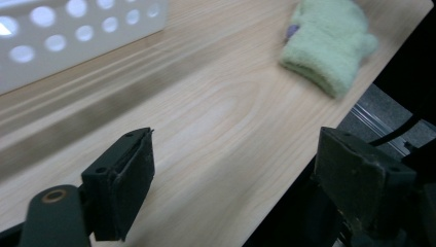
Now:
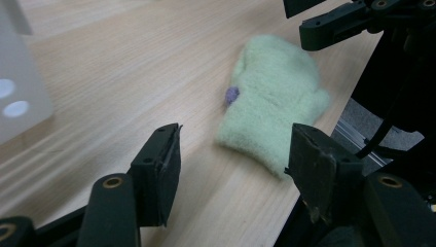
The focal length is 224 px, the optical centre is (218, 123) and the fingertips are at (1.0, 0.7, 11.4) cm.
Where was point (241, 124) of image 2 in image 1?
[303, 45]
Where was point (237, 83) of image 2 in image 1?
[296, 22]
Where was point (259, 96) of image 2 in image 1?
[317, 28]
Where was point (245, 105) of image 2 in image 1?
[305, 33]
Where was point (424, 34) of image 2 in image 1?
out of view
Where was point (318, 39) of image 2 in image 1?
out of view
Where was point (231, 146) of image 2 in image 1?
[295, 61]
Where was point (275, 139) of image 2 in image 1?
[330, 58]
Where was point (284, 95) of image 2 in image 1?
[338, 28]
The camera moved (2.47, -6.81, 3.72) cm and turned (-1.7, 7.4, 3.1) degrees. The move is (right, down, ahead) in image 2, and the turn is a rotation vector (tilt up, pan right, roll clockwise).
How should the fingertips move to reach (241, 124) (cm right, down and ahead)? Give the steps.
Same point in image 1: (303, 45)
Lens distortion: small
Without the rotation = (303, 45) rotated by (1.7, -7.4, -3.1) degrees = (268, 37)
Parallax in y = 37 - 124 = -87 px
Pixels from centre = 37 - 123 = -86 px
Depth = (focal length × move down - pixels from centre × move ahead) / parallax = (224 × (-6.81) - (-86) × 3.72) / (-87) = (-1525.44 - (-319.92)) / (-87) = -1205.52 / (-87) = 13.9 cm
Right of the camera = (x - centre x) × depth / focal length = (241 - 218) × 13.9 / 224 = 1.4 cm
Down from the camera = (y - centre y) × depth / focal length = (124 - 123) × 13.9 / 224 = 0.1 cm
From the fingertips = (right, down, depth) - fingertips = (1.4, 0.1, 13.9) - (1.0, 0.7, 11.4) = (0.4, -0.6, 2.5) cm
Between the fingers? no
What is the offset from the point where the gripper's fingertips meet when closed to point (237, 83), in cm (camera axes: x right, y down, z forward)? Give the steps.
Same point in image 1: (296, 22)
Lens distortion: small
Without the rotation = (296, 22) rotated by (1.7, -7.4, -3.1) degrees = (260, 14)
Parallax in y = 14 - 83 = -69 px
Pixels from centre = 14 - 123 = -109 px
Depth = (focal length × move down - pixels from centre × move ahead) / parallax = (224 × (-6.81) - (-109) × 3.72) / (-69) = (-1525.44 - (-405.48)) / (-69) = -1119.96 / (-69) = 16.2 cm
Right of the camera = (x - centre x) × depth / focal length = (237 - 218) × 16.2 / 224 = 1.4 cm
Down from the camera = (y - centre y) × depth / focal length = (83 - 123) × 16.2 / 224 = -2.9 cm
From the fingertips = (right, down, depth) - fingertips = (1.4, -2.9, 16.2) - (1.0, 0.7, 11.4) = (0.4, -3.6, 4.8) cm
Between the fingers? no
